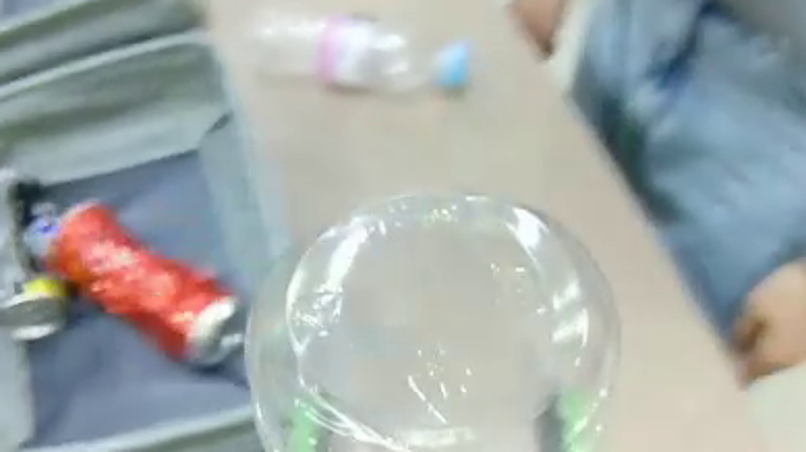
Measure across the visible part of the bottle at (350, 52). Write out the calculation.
Actual size ≈ 16.2 cm
Edge pixels: (260, 47), (469, 59)
Size in the image = √((469 − 260)² + (59 − 47)²) = 209 px
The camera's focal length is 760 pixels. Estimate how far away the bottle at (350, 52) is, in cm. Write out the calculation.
Distance from the camera = focal length × actual size / size in the image = 760 × 16.2 / 209 = 58.9 cm
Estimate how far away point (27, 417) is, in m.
0.441
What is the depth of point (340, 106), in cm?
58.7
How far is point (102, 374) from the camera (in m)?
0.460
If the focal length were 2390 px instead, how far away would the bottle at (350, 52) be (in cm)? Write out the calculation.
Distance from the camera = focal length × actual size / size in the image = 2390 × 16.2 / 209 = 185.3 cm
